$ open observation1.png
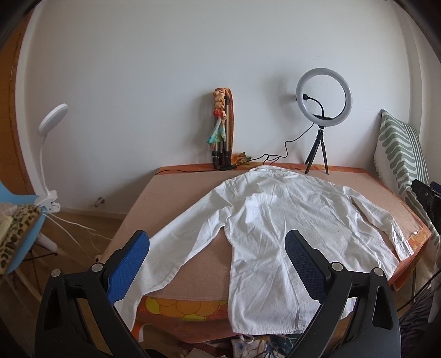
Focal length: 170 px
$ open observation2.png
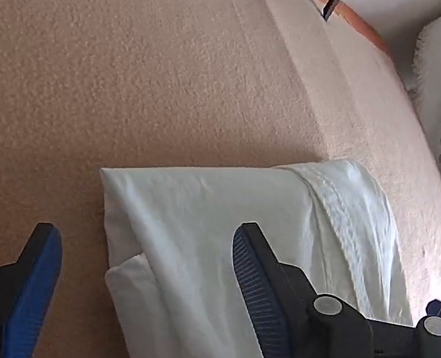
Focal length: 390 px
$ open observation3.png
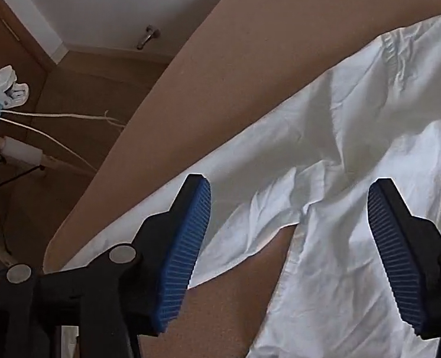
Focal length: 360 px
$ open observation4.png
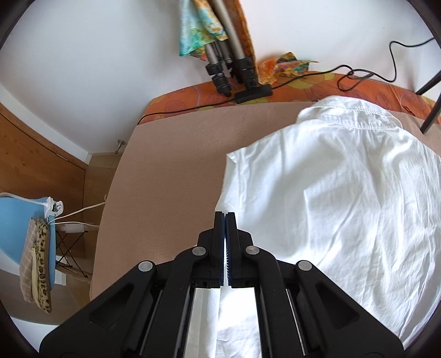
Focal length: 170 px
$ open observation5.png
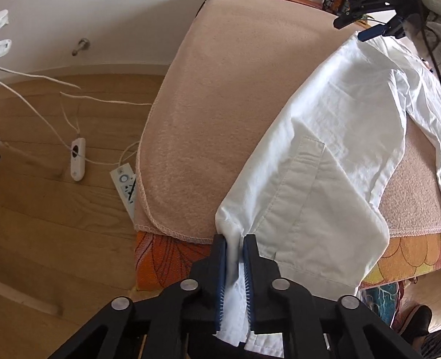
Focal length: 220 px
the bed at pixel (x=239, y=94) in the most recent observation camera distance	18.0 cm
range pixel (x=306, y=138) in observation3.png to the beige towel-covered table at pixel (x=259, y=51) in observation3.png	18.8 cm
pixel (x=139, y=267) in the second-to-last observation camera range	6.3 cm
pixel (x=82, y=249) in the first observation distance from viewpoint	64.5 cm
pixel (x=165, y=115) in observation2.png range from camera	19.7 cm
